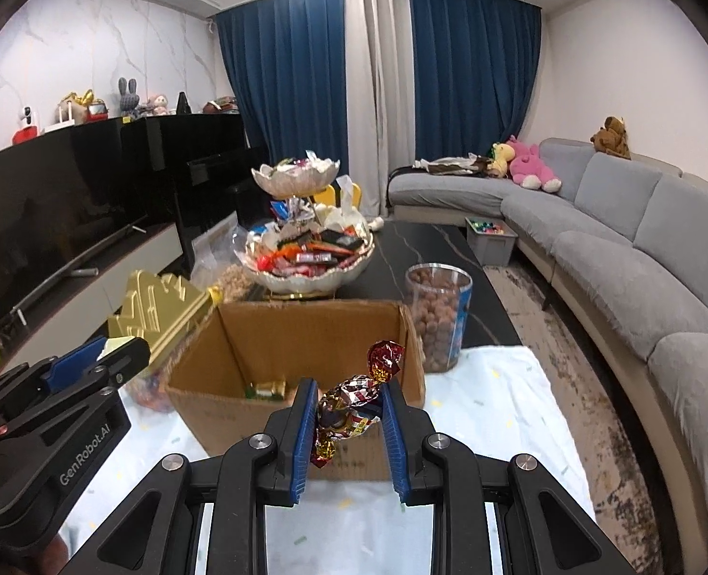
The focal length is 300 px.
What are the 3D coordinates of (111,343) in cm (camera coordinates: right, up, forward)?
(-15.2, -3.2, 13.7)

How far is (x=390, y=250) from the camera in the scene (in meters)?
0.861

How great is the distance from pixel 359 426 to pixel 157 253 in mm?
1705

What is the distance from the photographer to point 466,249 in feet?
2.825

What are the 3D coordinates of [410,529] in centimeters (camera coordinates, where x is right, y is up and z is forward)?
(6.0, -24.7, 22.6)

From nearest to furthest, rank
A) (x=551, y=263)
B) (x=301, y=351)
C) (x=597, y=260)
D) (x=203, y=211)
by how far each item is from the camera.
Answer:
(x=301, y=351)
(x=597, y=260)
(x=551, y=263)
(x=203, y=211)

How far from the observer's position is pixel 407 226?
3.436ft

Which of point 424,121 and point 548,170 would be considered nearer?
point 548,170

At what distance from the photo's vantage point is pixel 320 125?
2311mm

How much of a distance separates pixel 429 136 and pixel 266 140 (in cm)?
147.6

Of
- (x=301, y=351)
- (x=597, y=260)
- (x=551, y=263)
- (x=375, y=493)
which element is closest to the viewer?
(x=375, y=493)

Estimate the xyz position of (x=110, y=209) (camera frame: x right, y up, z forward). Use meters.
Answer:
(-1.430, 0.489, 1.267)

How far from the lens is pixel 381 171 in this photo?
8.100 feet

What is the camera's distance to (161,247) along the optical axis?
4.634ft

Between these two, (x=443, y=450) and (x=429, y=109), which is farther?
(x=429, y=109)

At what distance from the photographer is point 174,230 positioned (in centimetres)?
151.4

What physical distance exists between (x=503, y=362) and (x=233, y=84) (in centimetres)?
304.2

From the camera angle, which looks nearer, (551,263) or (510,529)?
(510,529)

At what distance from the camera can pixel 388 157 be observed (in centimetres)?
243.4

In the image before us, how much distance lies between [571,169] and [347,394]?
2394 millimetres

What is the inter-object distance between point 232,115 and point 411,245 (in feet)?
7.741

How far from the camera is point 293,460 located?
6.7 cm

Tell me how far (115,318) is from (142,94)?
7.065 ft
